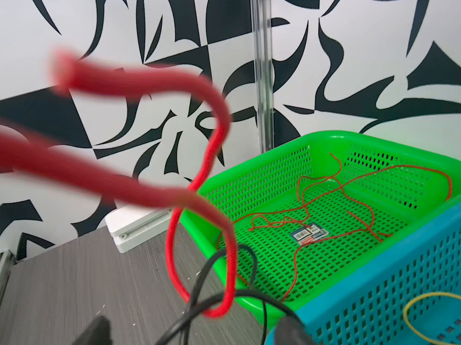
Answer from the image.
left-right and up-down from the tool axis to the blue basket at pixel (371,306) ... Right 163 millimetres, down 109 millimetres
